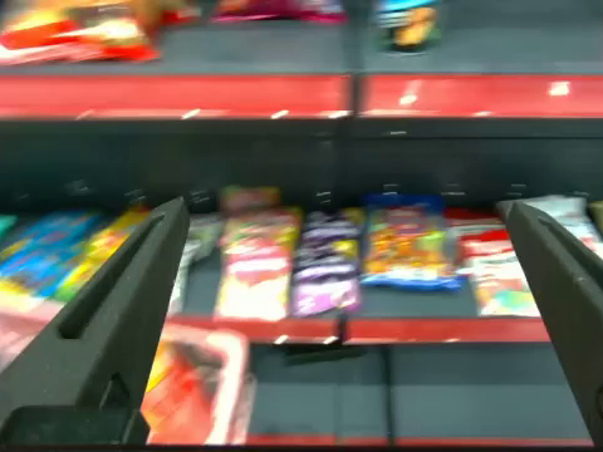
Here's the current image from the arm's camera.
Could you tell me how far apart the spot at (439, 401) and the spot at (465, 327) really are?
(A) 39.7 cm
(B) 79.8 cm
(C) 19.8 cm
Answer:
(A)
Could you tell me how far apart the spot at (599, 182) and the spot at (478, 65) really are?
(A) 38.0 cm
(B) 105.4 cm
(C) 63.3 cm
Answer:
(C)
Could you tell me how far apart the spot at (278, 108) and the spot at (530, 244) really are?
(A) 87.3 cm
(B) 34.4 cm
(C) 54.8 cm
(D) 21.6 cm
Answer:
(B)
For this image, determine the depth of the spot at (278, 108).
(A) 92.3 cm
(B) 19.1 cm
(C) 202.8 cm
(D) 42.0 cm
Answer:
(D)
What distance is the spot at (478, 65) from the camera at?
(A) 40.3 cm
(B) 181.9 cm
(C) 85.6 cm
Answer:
(A)
